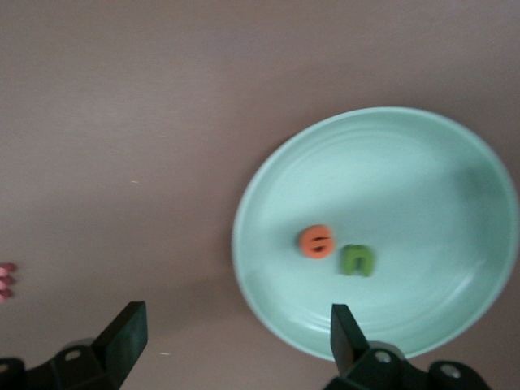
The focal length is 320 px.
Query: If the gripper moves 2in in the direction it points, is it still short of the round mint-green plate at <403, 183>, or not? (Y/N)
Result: Y
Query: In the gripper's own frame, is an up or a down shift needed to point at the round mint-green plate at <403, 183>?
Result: Up
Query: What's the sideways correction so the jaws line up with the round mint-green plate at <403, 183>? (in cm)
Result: Right by 12cm
